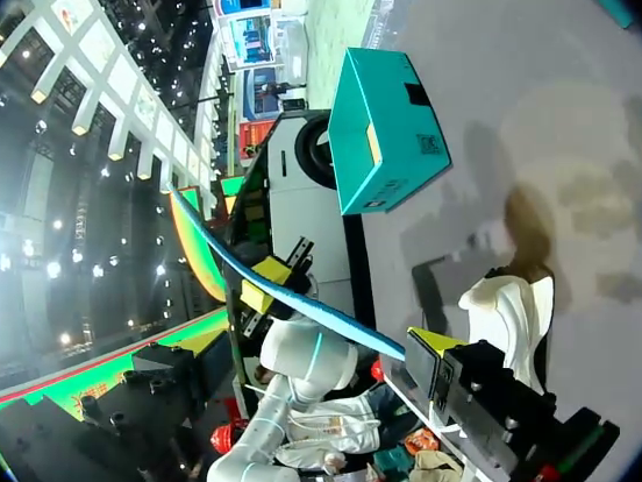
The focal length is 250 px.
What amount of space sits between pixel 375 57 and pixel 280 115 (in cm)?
295.0

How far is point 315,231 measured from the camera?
2747 mm

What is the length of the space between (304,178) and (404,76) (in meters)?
2.464

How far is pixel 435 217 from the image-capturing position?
46.8 centimetres

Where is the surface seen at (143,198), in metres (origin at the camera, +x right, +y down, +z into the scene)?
(-4.831, -1.184, 5.406)

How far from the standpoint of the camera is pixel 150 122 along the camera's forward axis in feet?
17.094

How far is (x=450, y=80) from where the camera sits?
317mm

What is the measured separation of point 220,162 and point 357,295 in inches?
248.36

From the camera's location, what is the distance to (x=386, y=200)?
2.006 ft

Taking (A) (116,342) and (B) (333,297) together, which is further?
(A) (116,342)

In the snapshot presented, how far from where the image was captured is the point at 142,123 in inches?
193.41

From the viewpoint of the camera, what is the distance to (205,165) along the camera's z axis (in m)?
6.900

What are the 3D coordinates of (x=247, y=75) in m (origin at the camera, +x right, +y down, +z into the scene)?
(-2.390, -5.428, 6.484)

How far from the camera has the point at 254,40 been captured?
5197mm

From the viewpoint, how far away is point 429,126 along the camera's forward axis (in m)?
0.388

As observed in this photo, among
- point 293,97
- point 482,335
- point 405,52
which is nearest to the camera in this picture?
point 482,335

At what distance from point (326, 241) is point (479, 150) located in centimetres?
246.1

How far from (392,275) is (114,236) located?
248.17 inches

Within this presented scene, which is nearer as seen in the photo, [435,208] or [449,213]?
[449,213]

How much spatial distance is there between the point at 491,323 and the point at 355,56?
1.694ft

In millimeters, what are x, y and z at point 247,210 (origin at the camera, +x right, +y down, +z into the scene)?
(-849, -358, 2743)

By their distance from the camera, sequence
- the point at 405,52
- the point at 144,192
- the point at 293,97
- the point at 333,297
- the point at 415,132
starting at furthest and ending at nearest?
the point at 293,97 → the point at 144,192 → the point at 333,297 → the point at 405,52 → the point at 415,132
